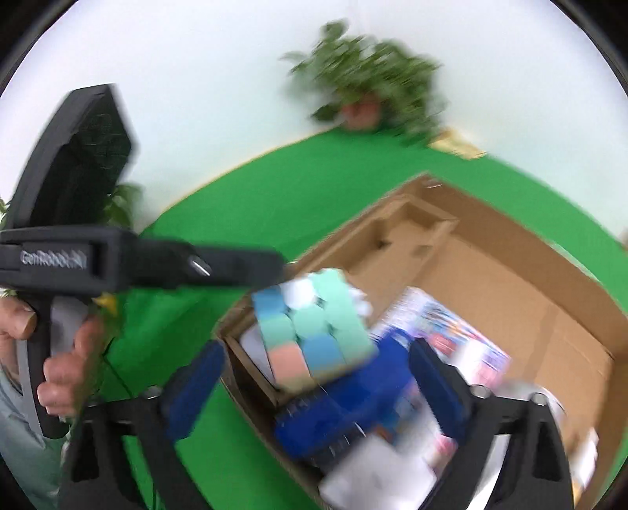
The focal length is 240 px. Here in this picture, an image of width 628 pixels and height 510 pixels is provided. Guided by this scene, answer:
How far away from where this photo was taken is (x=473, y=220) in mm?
258

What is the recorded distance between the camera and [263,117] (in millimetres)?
593

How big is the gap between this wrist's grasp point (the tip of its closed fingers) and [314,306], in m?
0.039

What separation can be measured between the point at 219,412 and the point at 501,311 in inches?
13.48

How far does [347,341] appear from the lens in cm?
15.2

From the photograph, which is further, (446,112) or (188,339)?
(446,112)

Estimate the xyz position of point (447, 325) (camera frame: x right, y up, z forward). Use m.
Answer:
(0.130, -0.054, 0.212)

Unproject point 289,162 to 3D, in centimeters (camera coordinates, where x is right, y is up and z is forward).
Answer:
(-7.0, 27.8, 57.6)

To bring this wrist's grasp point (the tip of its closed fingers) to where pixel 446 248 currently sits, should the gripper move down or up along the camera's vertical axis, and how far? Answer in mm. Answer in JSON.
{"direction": "up", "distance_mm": 68}

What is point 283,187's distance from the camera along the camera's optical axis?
0.487m

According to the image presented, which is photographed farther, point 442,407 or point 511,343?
point 511,343

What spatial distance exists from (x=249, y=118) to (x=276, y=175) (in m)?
0.232

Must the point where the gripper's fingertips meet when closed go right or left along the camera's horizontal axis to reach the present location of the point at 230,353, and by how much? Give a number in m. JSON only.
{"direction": "left", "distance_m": 0.078}

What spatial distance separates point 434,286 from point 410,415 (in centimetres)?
16.4

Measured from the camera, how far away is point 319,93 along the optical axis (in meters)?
0.634

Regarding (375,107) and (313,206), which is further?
(375,107)

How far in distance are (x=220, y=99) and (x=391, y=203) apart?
0.546 metres

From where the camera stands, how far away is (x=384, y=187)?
0.435 m

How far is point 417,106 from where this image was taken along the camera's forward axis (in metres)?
0.525

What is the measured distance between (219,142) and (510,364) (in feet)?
2.503

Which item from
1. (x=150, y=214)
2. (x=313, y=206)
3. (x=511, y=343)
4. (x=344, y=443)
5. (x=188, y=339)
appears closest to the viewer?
(x=344, y=443)

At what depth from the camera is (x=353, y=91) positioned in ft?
1.696

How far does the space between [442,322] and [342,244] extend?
0.132 meters

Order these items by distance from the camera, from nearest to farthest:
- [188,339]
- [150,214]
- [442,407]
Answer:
[442,407]
[188,339]
[150,214]

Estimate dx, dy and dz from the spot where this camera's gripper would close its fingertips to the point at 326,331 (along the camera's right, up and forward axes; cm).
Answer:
(0.5, -0.3, 2.7)

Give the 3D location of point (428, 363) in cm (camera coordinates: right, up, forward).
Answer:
(4.7, -3.9, 8.9)

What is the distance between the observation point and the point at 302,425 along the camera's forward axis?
0.132 m
